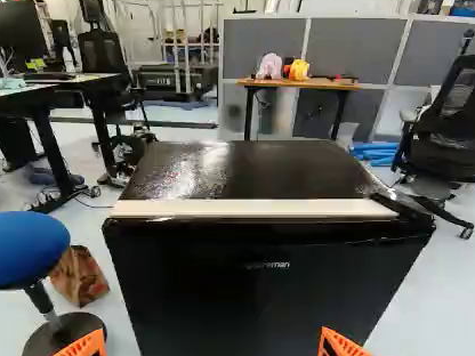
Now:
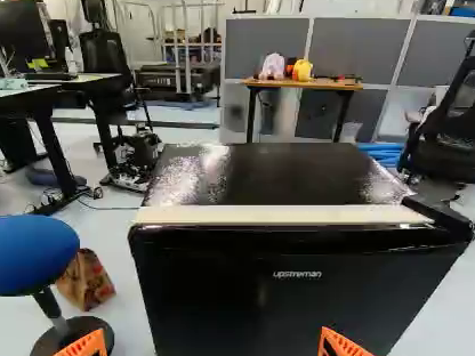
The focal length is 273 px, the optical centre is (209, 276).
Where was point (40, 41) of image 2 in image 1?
[39, 41]
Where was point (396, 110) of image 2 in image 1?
[394, 109]
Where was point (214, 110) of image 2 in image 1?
[213, 109]
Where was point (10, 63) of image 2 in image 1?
[9, 63]
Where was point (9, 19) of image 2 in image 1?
[8, 20]
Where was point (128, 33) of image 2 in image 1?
[128, 33]
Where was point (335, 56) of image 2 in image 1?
[332, 56]
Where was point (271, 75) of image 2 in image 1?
[268, 75]
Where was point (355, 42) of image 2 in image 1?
[352, 42]
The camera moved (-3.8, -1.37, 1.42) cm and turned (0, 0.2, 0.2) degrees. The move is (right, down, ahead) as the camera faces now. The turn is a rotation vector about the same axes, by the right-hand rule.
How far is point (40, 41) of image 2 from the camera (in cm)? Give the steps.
Match in image 1: (39, 41)
Lens distortion: too large to triangulate
Estimated depth ~ 163.9 cm
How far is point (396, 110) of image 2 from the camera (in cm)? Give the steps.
Match in image 1: (394, 109)
Lens distortion: small
Corrected for the turn = (394, 109) rotated by (0, -0.2, -0.2) degrees = (392, 109)
Disparity in x = 392 - 396 = -4 px, too small to triangulate
Estimated depth ~ 258.1 cm
